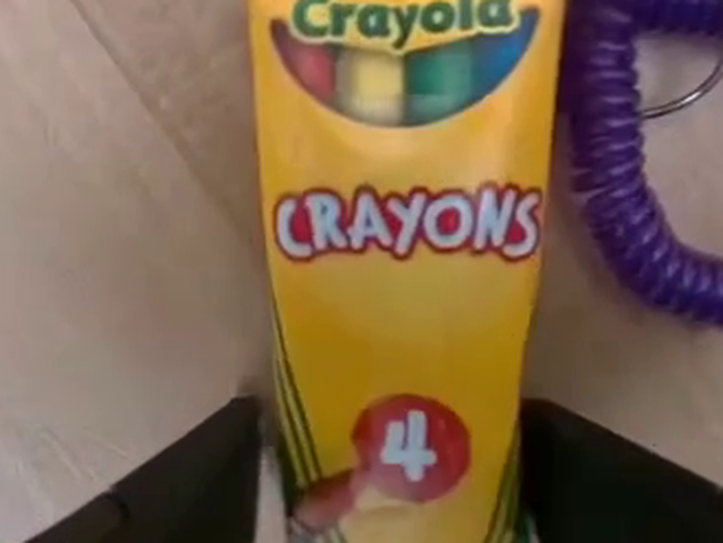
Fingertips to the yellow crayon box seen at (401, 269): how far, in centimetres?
My estimate: 3.5 centimetres.
